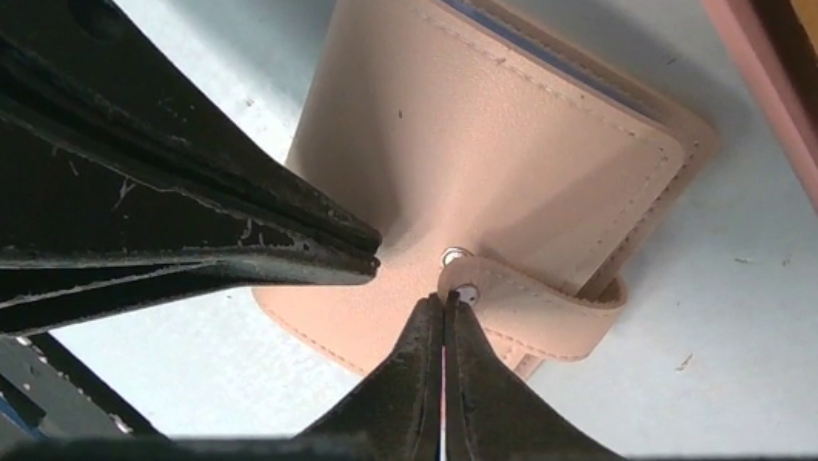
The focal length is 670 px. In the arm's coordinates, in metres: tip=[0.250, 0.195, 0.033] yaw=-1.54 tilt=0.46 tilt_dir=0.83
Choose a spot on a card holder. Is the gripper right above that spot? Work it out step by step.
Card holder: at (515, 162)
Where the gripper would land: (474, 256)
Error right in the image ≈ 0.012 m
Error up in the image ≈ 0.037 m
Image right, in the arm's axes = (cos(yaw), sin(yaw)) = (cos(-1.54), sin(-1.54)) = (0.031, -1.000)
Image up, in the arm's axes = (-sin(yaw), cos(yaw)) = (1.000, 0.031)
Move = error right * image right + error up * image up = 0.012 * (0.031, -1.000) + 0.037 * (1.000, 0.031) = (0.037, -0.011) m
Goal = tip + move = (0.250, 0.195) + (0.037, -0.011) = (0.287, 0.184) m
Length of the move = sqrt(0.037^2 + (-0.011)^2) = 0.039 m
Lined up (within 0.02 m)? 0.039 >= 0.02, so no
